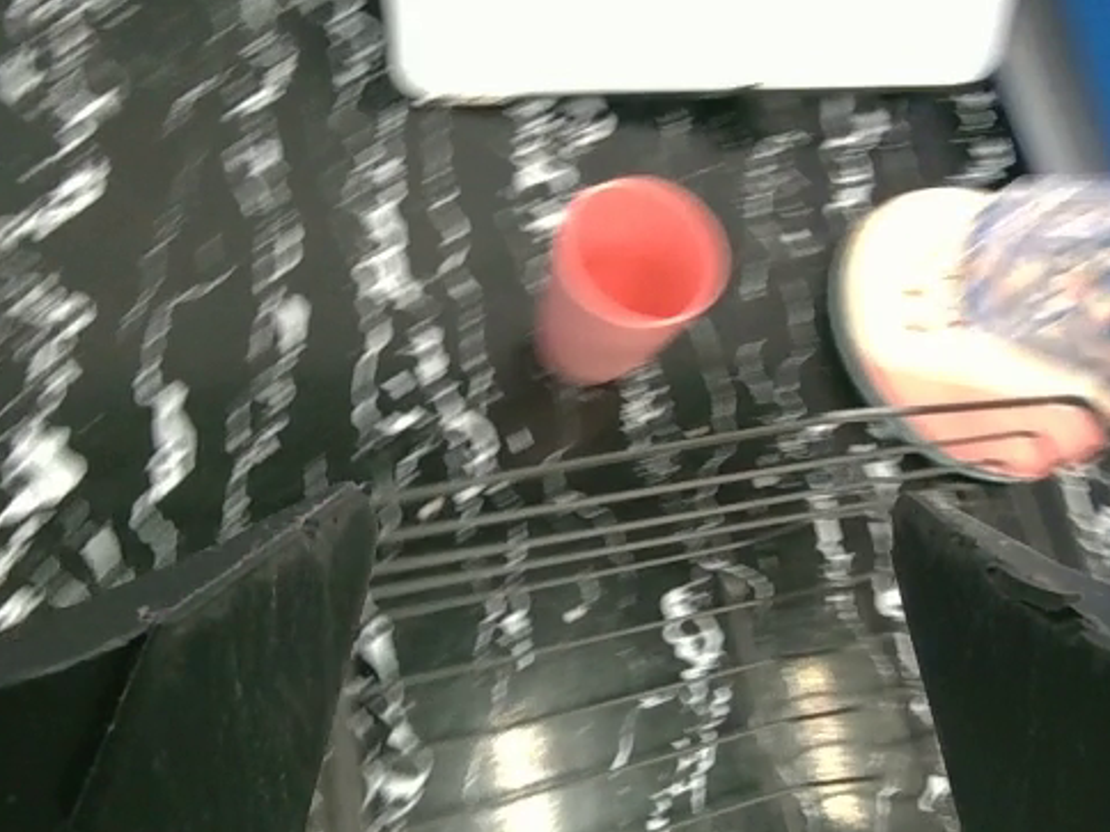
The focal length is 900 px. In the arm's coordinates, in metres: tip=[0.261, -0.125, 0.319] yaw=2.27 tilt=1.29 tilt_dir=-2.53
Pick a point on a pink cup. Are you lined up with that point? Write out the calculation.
Pink cup: pixel (641, 253)
Where the gripper would land if lowered vertically: (437, 680)
Offset right in the image ≈ 0.076 m
Offset up in the image ≈ 0.210 m
Image right, in the arm's axes = (cos(yaw), sin(yaw)) = (cos(2.27), sin(2.27)) = (-0.644, 0.765)
Image up, in the arm's axes = (-sin(yaw), cos(yaw)) = (-0.765, -0.644)
Move = offset right × image right + offset up × image up = 0.076 × (-0.644, 0.765) + 0.210 × (-0.765, -0.644) = (-0.210, -0.077) m
Target = tip + move = (0.261, -0.125) + (-0.210, -0.077) = (0.051, -0.202) m
Length of the move = √((-0.210)² + (-0.077)²) = 0.224 m
Lined up (within 0.02 m)? 0.224 ≥ 0.02, so no
